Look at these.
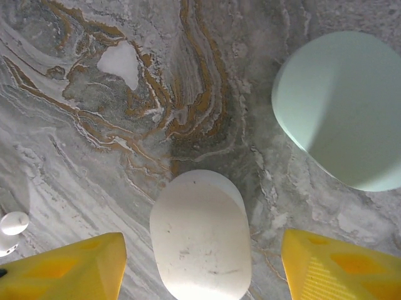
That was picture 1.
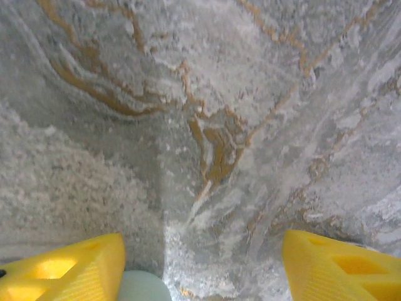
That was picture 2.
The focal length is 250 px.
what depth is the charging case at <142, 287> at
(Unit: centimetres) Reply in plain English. In camera coordinates, the charging case at <142, 287> has a depth of 9.6 cm.
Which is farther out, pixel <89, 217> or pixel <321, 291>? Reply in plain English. Out of pixel <89, 217> and pixel <321, 291>, the one further from the camera is pixel <89, 217>.
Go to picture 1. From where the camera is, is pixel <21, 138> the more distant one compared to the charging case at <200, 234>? Yes
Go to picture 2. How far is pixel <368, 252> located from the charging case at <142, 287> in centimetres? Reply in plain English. In the real scene, pixel <368, 252> and the charging case at <142, 287> are separated by 8.0 cm, point to point.
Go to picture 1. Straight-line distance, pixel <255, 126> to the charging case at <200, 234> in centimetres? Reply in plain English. The distance from pixel <255, 126> to the charging case at <200, 234> is 5.5 cm.
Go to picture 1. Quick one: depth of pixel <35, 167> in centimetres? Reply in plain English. Along the camera's viewing axis, pixel <35, 167> is 13.0 cm out.
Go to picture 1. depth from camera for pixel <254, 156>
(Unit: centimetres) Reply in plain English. Seen from the camera, pixel <254, 156> lies at a depth of 11.2 cm.
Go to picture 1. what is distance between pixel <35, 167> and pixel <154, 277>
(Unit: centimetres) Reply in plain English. A straight line from pixel <35, 167> to pixel <154, 277> would be 8.9 cm long.
